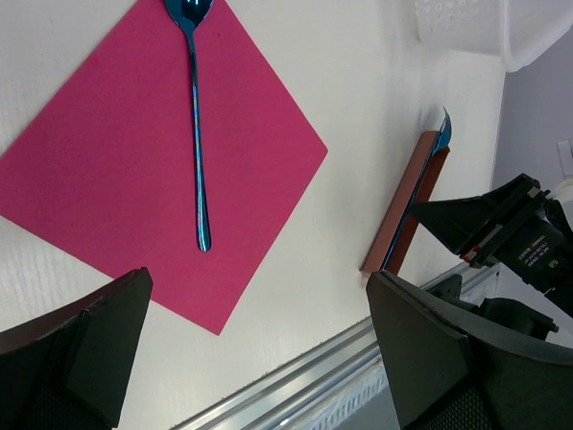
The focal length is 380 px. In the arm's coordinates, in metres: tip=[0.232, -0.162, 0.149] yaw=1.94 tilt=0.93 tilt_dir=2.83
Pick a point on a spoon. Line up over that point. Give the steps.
Spoon: at (187, 11)
Where the gripper would land: (126, 225)
Error right in the image ≈ 0.046 m
Error up in the image ≈ 0.138 m
Image right, in the arm's axes = (cos(yaw), sin(yaw)) = (cos(1.94), sin(1.94)) = (-0.361, 0.933)
Image up, in the arm's axes = (-sin(yaw), cos(yaw)) = (-0.933, -0.361)
Move = error right × image right + error up × image up = 0.046 × (-0.361, 0.933) + 0.138 × (-0.933, -0.361) = (-0.145, -0.007) m
Goal = tip + move = (0.232, -0.162) + (-0.145, -0.007) = (0.087, -0.169) m
Length of the move = √((-0.145)² + (-0.007)²) = 0.145 m
Already lined up (within 0.02 m)? 0.145 ≥ 0.02, so no
